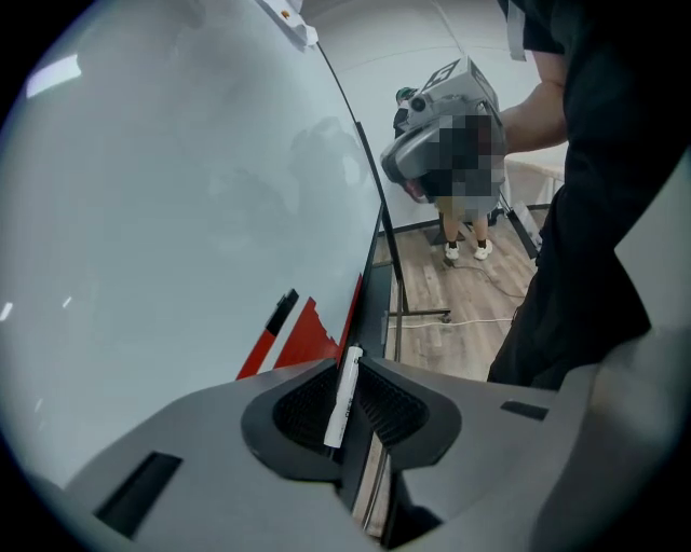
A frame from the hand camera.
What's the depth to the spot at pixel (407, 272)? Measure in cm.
Around 141.1 centimeters.
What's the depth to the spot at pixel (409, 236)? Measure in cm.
Around 187.4 centimeters.
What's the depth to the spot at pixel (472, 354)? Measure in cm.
Around 71.3 centimeters.
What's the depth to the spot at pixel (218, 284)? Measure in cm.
Around 7.1 centimeters.
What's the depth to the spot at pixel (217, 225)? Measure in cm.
Around 7.2 centimeters.
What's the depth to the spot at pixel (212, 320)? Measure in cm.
Around 6.5 centimeters.
